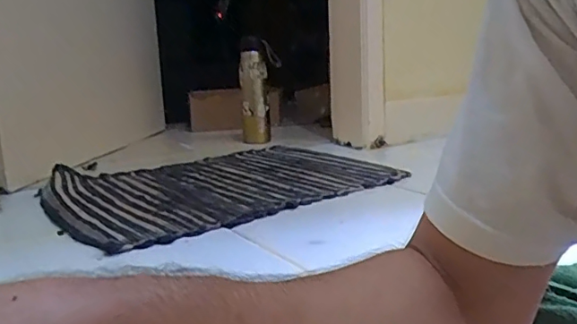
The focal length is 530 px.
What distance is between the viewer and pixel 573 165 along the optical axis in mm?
264

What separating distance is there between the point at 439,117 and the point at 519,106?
0.997 metres

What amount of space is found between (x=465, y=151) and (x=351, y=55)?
86.9 centimetres

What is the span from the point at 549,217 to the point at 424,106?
3.153ft

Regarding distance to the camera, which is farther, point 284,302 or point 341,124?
point 341,124

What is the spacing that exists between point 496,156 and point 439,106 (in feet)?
3.265

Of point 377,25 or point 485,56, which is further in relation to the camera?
point 377,25

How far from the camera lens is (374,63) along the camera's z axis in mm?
1115

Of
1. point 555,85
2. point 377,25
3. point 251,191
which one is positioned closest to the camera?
point 555,85

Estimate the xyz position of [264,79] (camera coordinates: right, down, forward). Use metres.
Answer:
(-0.055, -0.191, 1.227)

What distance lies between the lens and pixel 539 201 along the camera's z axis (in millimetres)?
266

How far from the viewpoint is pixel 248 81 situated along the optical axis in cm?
123.2

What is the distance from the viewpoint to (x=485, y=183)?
0.275 metres

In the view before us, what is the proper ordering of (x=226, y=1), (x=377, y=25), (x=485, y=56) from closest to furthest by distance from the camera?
(x=485, y=56) → (x=377, y=25) → (x=226, y=1)

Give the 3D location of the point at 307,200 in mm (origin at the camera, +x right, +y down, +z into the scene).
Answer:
(28, 56, 763)

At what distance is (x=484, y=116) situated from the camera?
0.284 metres

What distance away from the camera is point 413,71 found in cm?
117.5

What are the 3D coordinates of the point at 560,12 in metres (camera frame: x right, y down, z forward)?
(0.132, -0.073, 0.258)

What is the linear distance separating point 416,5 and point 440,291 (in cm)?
98.5

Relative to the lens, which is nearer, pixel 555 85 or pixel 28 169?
pixel 555 85

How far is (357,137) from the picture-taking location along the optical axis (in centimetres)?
114.8

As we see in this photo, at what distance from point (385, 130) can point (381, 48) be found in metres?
0.173

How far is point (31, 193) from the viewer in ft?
2.858
